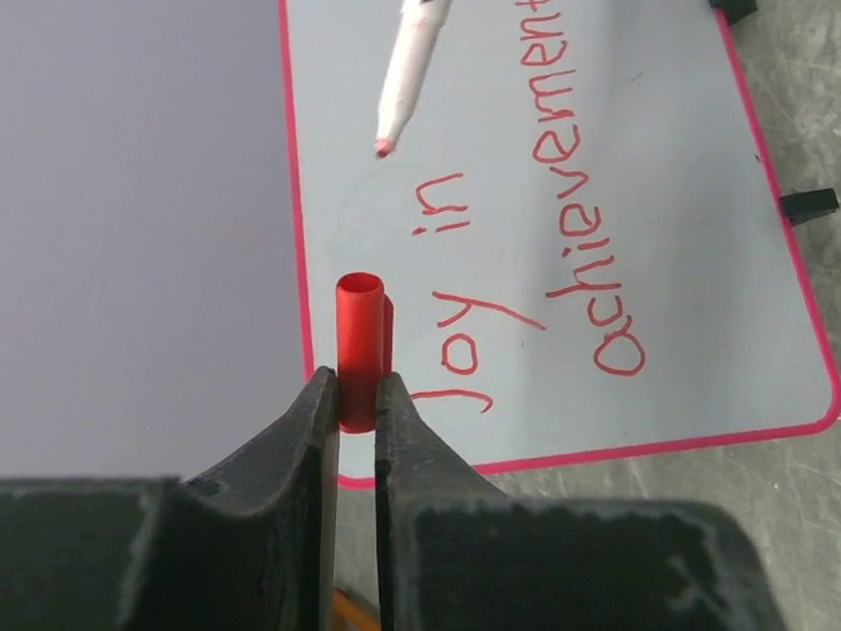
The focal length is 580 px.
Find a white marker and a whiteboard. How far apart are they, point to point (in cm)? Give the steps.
White marker: pixel (415, 38), depth ≈ 12.4 cm
Whiteboard: pixel (568, 232), depth ≈ 34.7 cm
Difference across the image ≈ 10.3 cm
Depth difference = 34.7 − 12.4 = 22.3 cm
Straight-line distance = √(difference across the image² + depth difference²) = √(10.3² + 22.3²) = 24.6 cm
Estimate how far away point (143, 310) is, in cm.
61.1
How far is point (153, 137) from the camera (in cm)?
60.5
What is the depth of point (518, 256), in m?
0.34
